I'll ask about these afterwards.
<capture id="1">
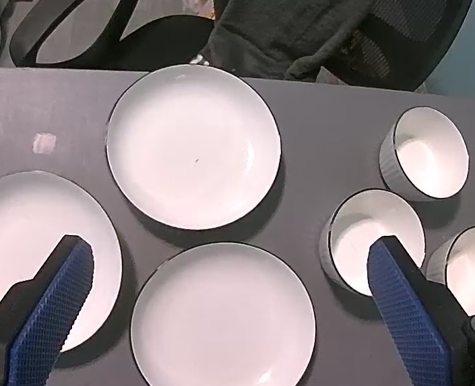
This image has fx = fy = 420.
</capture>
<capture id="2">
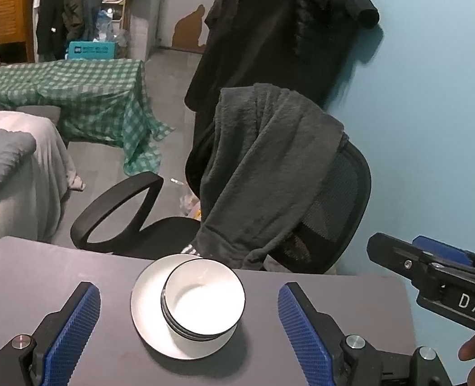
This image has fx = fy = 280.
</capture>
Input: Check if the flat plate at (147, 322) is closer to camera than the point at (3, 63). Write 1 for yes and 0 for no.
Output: 1
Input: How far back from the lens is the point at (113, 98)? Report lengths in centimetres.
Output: 127.3 cm
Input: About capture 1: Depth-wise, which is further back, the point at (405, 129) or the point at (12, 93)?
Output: the point at (405, 129)
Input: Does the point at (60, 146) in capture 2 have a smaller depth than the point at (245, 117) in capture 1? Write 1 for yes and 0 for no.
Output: 0
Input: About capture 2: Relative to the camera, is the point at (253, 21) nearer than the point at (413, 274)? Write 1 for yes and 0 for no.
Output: 0
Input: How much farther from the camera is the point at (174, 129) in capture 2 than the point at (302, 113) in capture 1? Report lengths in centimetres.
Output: 127.3 cm
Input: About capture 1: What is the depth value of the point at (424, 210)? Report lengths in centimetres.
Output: 45.8 cm
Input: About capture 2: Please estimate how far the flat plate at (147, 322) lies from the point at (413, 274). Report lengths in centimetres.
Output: 34.9 cm
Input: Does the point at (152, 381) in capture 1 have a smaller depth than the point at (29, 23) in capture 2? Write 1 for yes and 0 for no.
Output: 1
